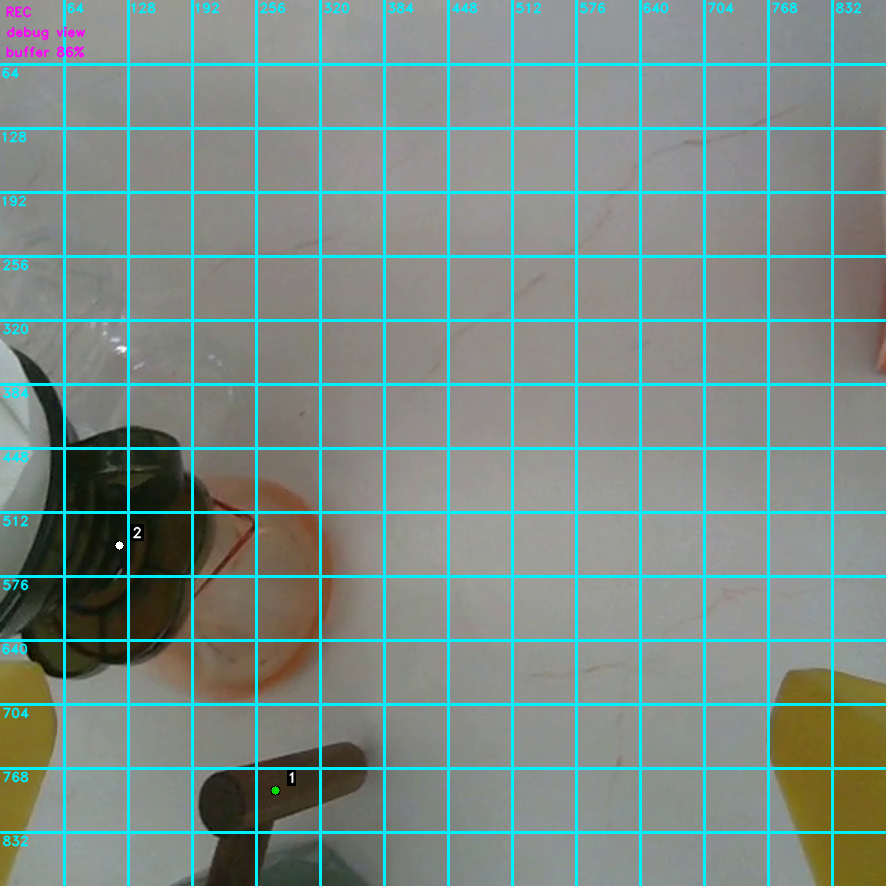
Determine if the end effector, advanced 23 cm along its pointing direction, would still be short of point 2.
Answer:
no
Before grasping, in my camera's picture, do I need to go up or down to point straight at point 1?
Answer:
down
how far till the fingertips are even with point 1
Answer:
9.2 cm
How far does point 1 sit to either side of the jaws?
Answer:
4.4 cm left
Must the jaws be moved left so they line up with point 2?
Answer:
yes
